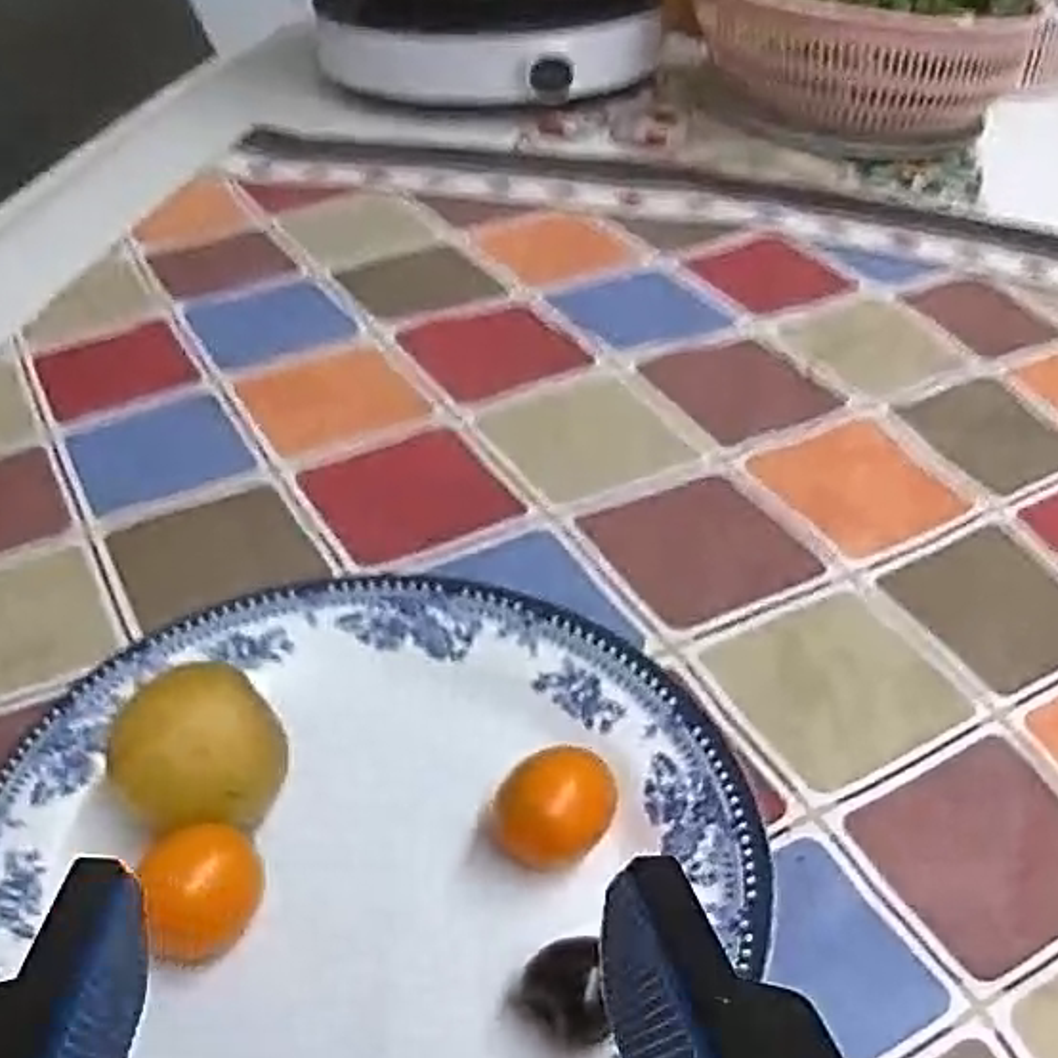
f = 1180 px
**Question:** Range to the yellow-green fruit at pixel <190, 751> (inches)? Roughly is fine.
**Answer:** Approx. 12 inches.

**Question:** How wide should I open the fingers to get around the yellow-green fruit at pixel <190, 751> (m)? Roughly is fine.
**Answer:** Approx. 0.04 metres.

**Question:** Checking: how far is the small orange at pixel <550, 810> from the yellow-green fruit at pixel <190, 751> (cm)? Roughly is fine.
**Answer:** Approx. 9 centimetres.

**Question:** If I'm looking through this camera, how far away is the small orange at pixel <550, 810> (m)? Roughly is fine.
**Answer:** Approx. 0.29 metres.

